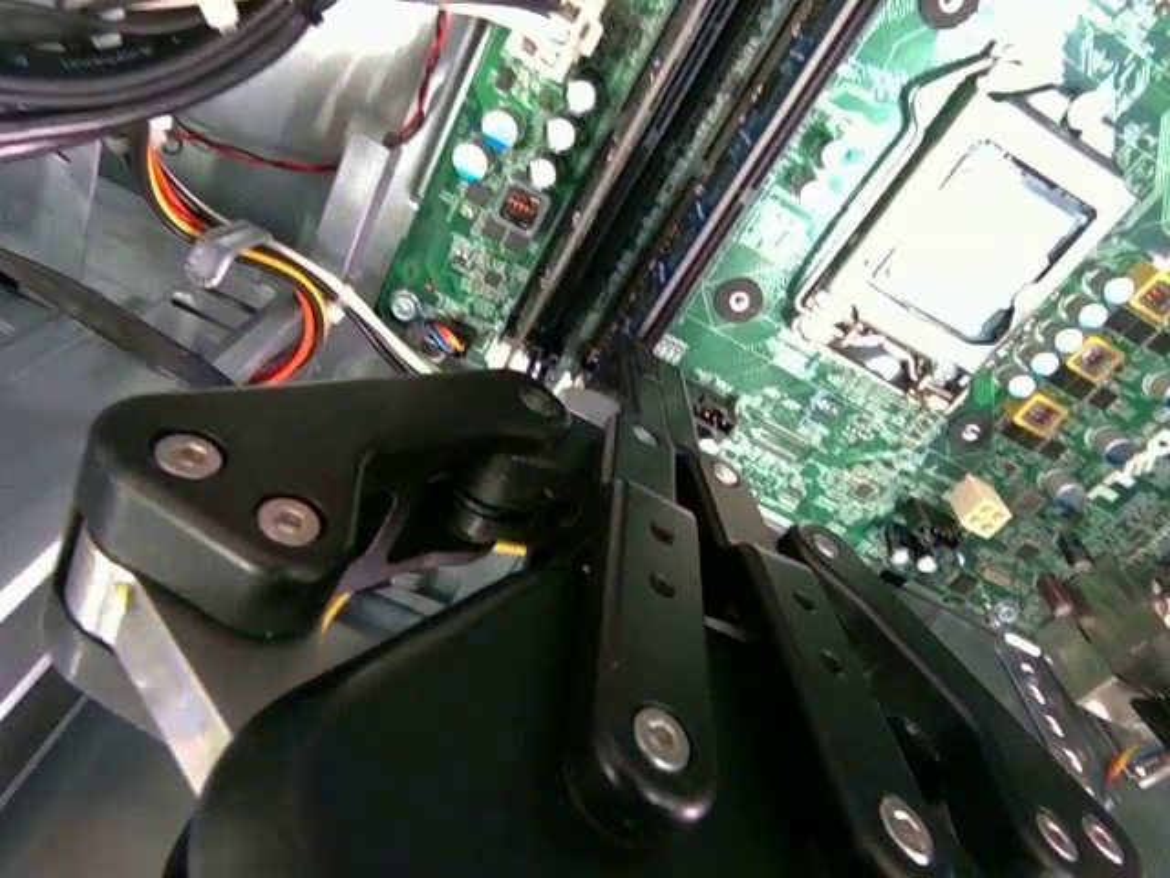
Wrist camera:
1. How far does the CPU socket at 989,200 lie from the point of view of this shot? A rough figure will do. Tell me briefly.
Relative to the camera, the CPU socket at 989,200 sits at a depth of 16 centimeters.
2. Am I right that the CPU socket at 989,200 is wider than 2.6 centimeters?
Yes
